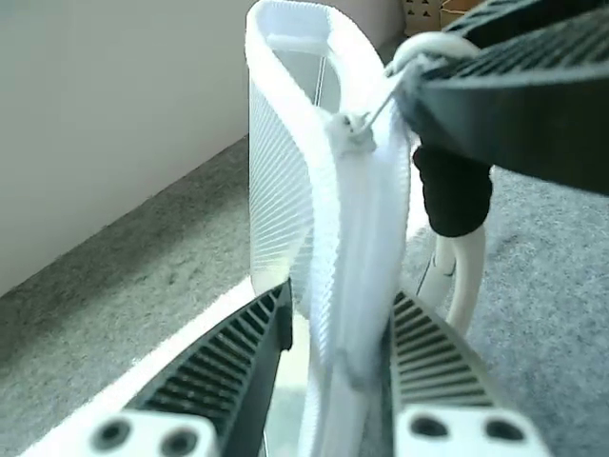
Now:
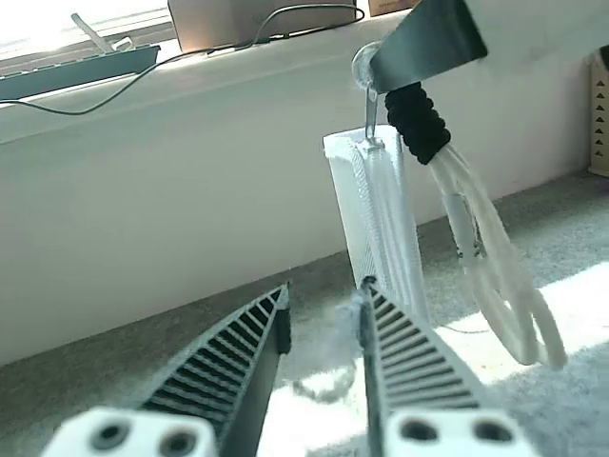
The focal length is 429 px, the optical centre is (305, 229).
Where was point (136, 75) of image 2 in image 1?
out of view
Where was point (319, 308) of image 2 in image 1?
[163, 254]
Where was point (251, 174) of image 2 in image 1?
[27, 111]
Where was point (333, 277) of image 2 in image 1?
[174, 212]
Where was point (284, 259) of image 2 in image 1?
[113, 204]
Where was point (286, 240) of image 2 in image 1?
[107, 182]
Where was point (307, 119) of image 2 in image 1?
[80, 23]
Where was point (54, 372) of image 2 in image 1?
out of view
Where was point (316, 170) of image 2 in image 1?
[115, 89]
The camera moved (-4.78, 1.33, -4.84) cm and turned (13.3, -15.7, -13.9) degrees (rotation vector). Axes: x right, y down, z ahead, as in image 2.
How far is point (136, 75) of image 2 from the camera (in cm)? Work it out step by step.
Match in image 1: out of view, so can't triangulate
Depth by eye: about 38.9 cm
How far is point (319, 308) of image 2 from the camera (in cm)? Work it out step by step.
Match in image 1: (163, 254)
Lens distortion: small
With the camera's turn undone = (163, 254) rotated by (-13.3, 15.7, 13.9) degrees = (269, 332)
Shift in x = 269 - 319 = -50 px
Pixels from centre = 269 - 305 = -36 px
Depth = (focal length * move right - pixels from centre * move ahead) / shift = (429 * (-4.78) - (-36) * (-4.84)) / (-50) = (-2050.62 - 174.24) / (-50) = -2224.86 / (-50) = 44.5 cm
